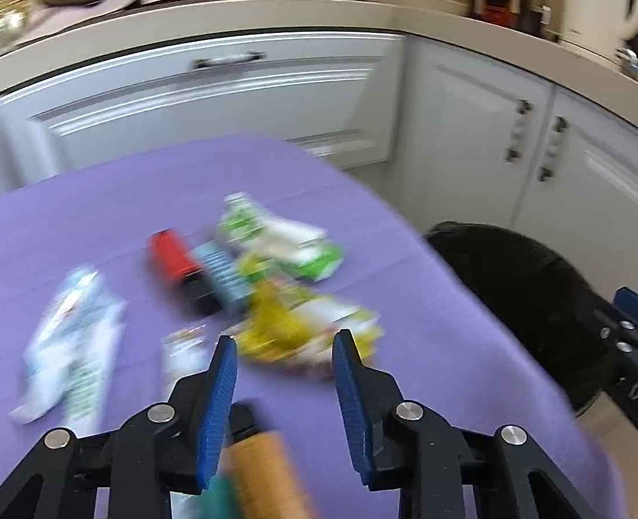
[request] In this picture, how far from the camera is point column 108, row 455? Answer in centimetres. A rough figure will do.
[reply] Estimated at 6 cm.
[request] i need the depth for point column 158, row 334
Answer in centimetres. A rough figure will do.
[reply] Its depth is about 19 cm.
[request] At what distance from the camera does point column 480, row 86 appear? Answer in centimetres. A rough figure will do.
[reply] The camera is 56 cm from point column 480, row 86.
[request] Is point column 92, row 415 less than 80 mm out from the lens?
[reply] No
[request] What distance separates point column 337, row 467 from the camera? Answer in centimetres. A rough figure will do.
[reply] The depth is 14 cm.
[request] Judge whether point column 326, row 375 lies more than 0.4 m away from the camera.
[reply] No
